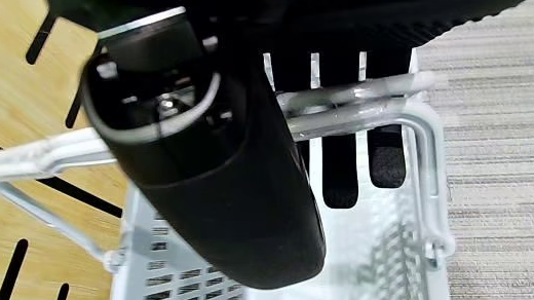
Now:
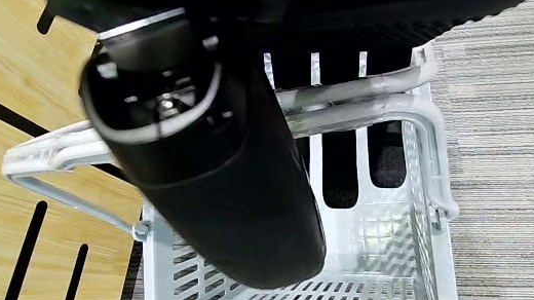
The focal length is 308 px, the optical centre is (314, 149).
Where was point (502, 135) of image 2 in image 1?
[487, 163]
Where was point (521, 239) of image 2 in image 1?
[511, 268]
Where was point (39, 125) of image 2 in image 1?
hidden
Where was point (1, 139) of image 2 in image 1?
out of view
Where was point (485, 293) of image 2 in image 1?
out of view
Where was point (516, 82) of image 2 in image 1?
[497, 113]
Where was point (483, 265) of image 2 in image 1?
[475, 295]
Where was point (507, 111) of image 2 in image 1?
[491, 140]
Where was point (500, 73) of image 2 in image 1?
[482, 104]
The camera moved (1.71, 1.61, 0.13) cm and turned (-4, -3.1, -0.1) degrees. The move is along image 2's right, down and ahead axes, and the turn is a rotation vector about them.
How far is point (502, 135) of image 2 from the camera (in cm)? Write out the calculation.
Match in image 1: (487, 163)
Lens distortion: small
With the camera's turn undone = (487, 163) rotated by (4, 3.1, 0.1) degrees = (509, 142)
Parallax in x = 509 - 502 = 7 px, too small to triangulate
Depth by eye ~ 63.8 cm
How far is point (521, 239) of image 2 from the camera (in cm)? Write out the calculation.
Match in image 1: (511, 268)
Lens distortion: small
With the camera's turn undone = (511, 268) rotated by (4, 3.1, 0.1) degrees = (530, 248)
Parallax in x = 530 - 521 = 9 px, too small to triangulate
Depth by eye ~ 56.0 cm
